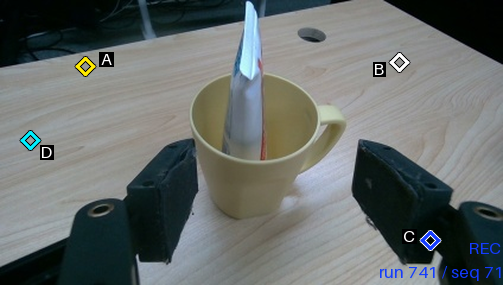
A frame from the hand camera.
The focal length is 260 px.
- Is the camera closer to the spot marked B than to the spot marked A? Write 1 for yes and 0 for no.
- 0
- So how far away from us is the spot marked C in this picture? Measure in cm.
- The depth is 7.1 centimeters.
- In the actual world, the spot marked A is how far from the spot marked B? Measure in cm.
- Close to 46.9 centimeters.
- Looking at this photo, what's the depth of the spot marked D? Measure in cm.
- Estimated at 26.2 centimeters.
